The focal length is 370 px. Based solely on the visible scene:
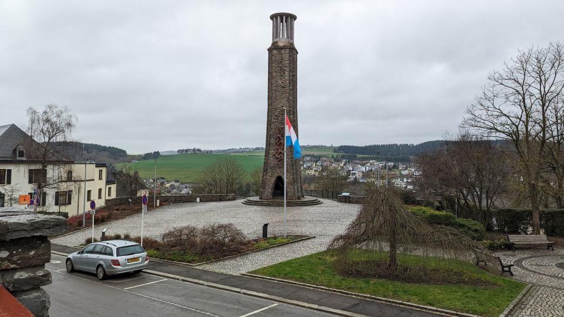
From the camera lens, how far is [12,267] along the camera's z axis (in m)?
4.10

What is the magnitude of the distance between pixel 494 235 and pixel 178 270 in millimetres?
20335

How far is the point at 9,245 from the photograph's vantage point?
410 centimetres

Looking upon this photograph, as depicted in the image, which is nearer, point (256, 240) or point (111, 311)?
point (111, 311)

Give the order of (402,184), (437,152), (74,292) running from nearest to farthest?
(74,292) < (437,152) < (402,184)

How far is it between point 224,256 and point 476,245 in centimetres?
1058

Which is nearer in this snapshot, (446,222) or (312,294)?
(312,294)

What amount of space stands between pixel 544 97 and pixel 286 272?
18.2 m

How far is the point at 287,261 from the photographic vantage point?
16.1 meters

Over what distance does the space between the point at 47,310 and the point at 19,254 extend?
771mm

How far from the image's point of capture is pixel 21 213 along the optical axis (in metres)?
4.66

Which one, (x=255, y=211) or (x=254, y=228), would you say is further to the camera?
(x=255, y=211)

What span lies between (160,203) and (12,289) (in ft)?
130

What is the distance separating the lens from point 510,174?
942 inches

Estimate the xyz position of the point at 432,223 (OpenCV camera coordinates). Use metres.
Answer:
(8.55, 3.68, 21.14)

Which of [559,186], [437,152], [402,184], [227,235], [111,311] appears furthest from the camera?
[402,184]

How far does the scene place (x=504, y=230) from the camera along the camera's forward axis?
2575cm

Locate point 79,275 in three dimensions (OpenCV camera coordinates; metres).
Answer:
(-8.24, 4.76, 15.13)

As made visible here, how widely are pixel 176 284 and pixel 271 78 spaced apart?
32.5 meters

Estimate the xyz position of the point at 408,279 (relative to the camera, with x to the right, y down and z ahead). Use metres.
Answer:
(4.38, 4.19, 12.88)

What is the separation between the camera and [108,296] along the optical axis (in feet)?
39.7

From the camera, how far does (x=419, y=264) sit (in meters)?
13.6

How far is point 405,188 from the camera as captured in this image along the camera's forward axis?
1828 inches
